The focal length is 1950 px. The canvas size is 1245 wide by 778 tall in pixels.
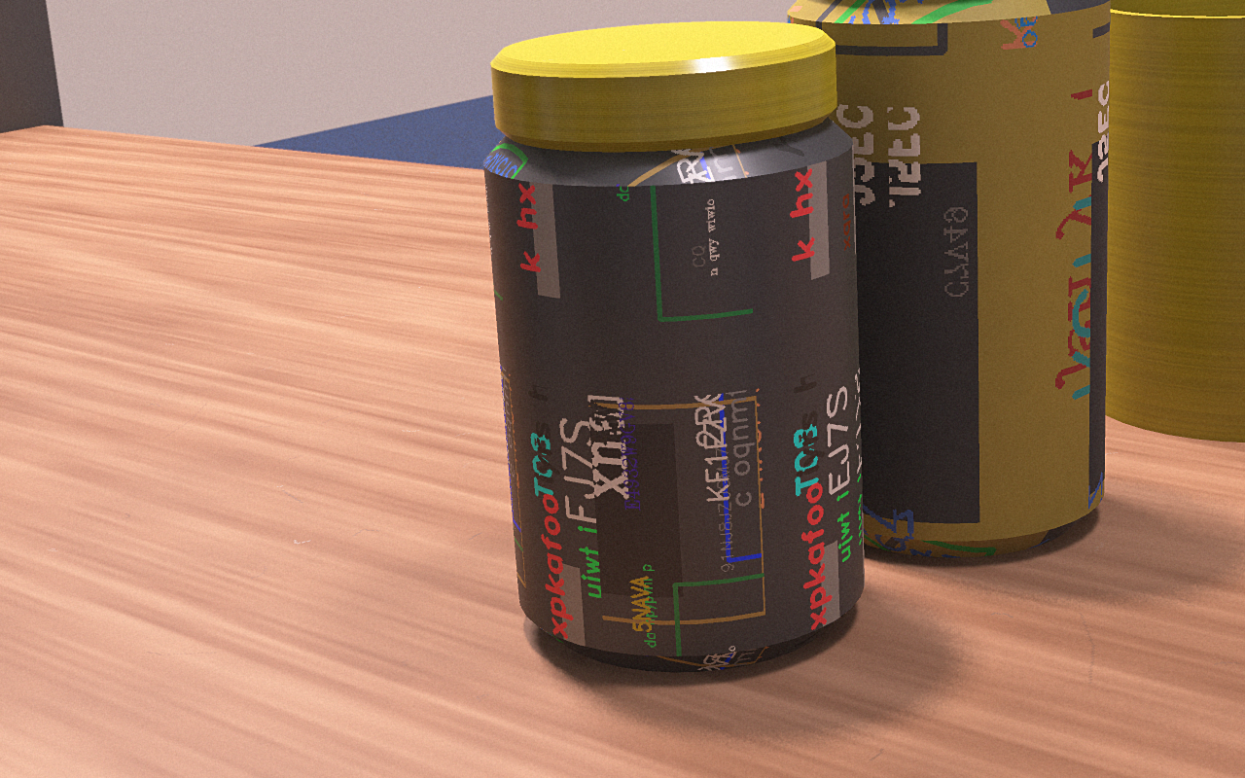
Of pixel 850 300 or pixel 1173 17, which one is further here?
pixel 1173 17

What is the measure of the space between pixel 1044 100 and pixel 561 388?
0.111 meters

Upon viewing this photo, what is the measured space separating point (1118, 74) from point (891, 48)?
0.111m

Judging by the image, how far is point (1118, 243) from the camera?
473mm

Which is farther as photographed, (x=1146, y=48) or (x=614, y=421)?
(x=1146, y=48)

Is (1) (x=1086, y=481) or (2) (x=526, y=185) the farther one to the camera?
(1) (x=1086, y=481)

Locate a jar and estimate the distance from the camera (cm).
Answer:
(678, 339), 33.6 cm

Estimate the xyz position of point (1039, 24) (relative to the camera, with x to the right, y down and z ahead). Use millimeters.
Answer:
(79, -69, 371)

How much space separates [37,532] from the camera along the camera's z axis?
0.454m

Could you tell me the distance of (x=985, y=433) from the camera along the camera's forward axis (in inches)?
15.41

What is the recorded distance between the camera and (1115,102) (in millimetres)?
465

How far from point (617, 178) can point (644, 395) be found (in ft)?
0.125

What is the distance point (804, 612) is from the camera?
0.358 meters

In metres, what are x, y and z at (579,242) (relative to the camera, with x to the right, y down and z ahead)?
(-0.007, -0.025, 0.335)

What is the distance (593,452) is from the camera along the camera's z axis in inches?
13.62

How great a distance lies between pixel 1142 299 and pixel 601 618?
0.601ft

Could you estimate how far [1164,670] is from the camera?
34.9cm

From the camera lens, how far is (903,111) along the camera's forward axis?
376 mm
